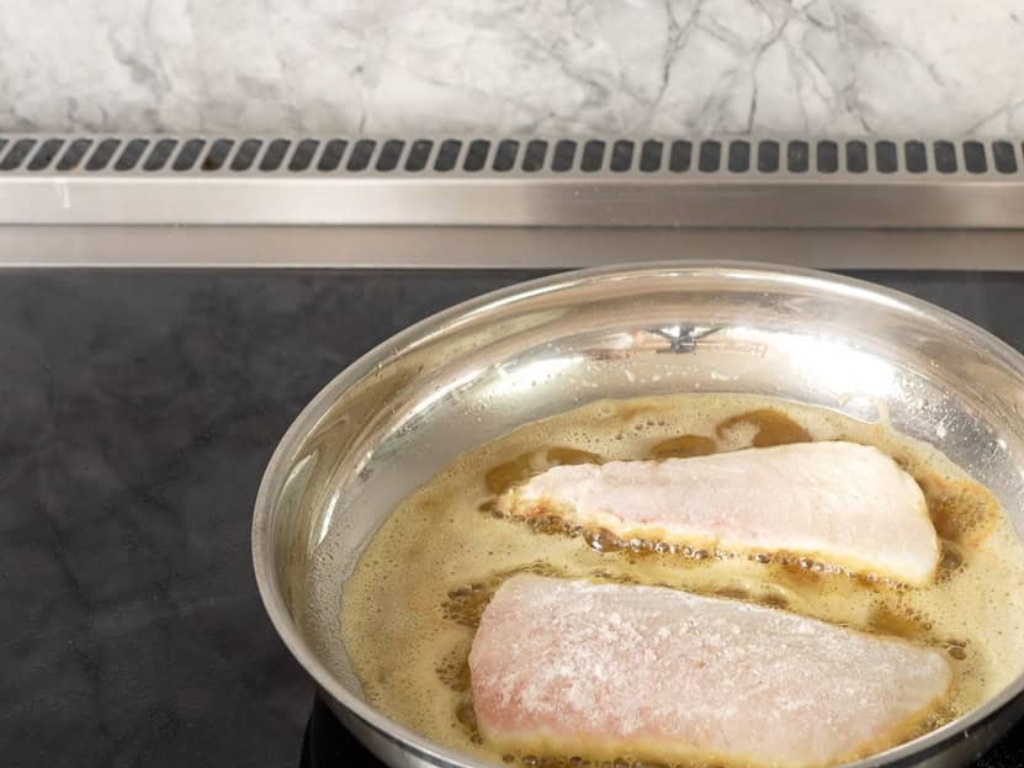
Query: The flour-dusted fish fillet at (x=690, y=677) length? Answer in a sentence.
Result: Along its longest axis, the flour-dusted fish fillet at (x=690, y=677) measures 145 millimetres.
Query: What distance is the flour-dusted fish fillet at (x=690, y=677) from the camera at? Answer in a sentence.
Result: The z-distance from the camera to the flour-dusted fish fillet at (x=690, y=677) is 685 millimetres.
